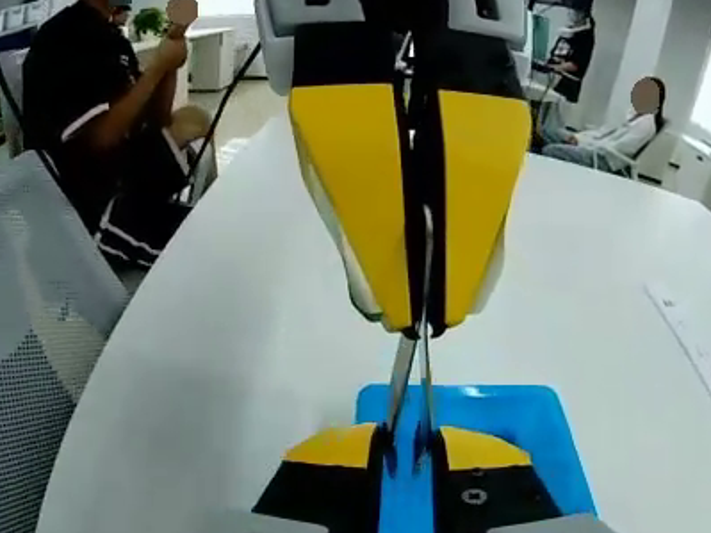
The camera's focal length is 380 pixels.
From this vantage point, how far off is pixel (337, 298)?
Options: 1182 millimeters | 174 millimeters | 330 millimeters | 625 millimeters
330 millimeters

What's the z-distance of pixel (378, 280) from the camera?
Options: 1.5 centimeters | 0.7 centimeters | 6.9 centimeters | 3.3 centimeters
6.9 centimeters

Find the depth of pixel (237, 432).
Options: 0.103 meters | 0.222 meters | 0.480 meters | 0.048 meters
0.222 meters

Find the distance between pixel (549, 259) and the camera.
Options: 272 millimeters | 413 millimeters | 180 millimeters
413 millimeters

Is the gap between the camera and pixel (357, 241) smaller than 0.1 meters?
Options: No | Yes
Yes

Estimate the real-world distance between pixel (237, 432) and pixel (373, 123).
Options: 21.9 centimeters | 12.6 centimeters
21.9 centimeters

